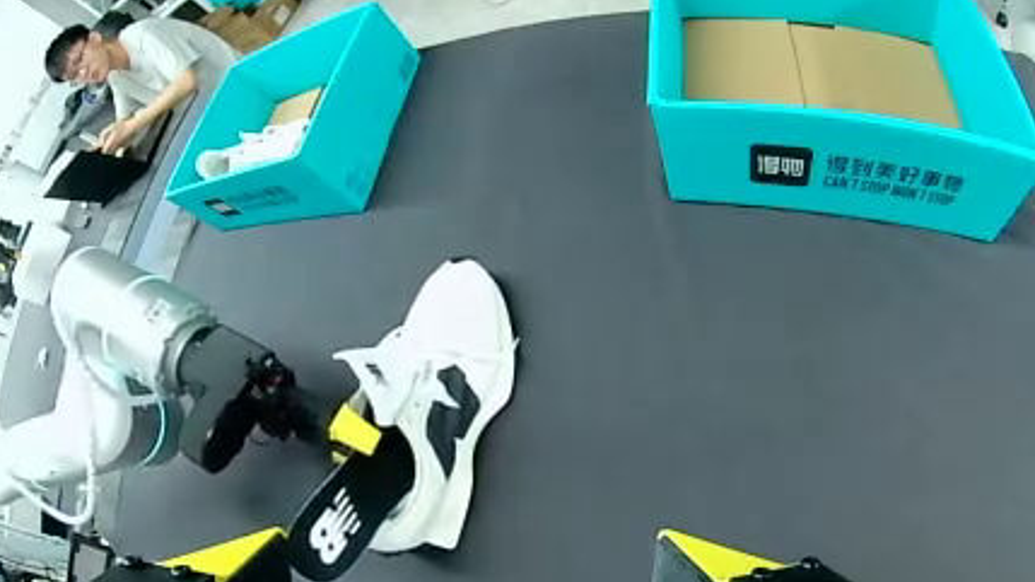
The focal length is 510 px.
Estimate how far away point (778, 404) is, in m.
0.373
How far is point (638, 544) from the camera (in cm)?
39.5
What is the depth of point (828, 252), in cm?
38.1
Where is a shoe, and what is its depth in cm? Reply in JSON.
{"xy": [459, 353], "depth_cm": 46.4}
